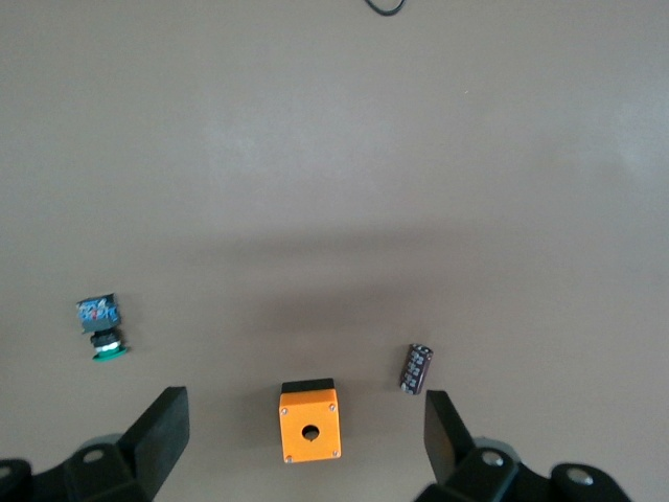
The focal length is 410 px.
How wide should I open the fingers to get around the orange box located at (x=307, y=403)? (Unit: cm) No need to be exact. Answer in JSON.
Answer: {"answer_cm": 7}
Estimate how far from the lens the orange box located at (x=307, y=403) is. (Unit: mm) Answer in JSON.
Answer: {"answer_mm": 497}
